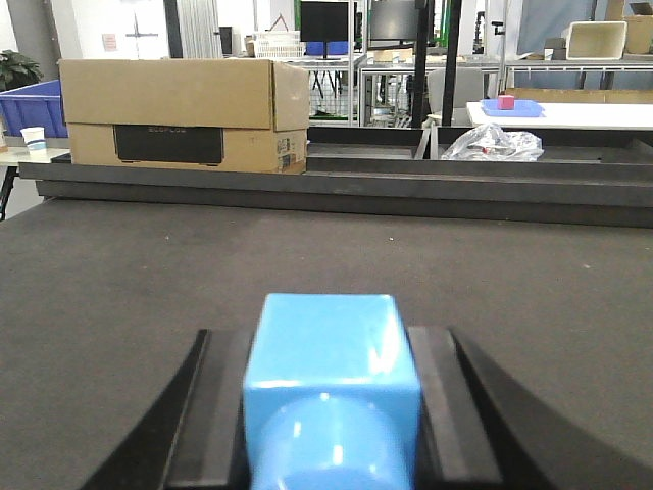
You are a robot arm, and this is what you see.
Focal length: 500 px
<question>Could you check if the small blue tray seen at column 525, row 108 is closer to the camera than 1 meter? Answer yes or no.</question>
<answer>no</answer>
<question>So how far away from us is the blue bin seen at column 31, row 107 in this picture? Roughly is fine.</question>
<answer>1.65 meters</answer>
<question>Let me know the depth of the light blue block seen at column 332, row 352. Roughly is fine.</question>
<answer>0.09 meters</answer>
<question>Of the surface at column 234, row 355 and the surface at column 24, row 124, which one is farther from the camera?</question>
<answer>the surface at column 24, row 124</answer>
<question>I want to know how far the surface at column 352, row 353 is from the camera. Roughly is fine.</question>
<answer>0.09 meters</answer>
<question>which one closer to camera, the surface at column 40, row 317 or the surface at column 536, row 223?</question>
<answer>the surface at column 40, row 317</answer>
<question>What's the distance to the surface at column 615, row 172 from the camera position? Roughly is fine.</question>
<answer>1.08 meters</answer>
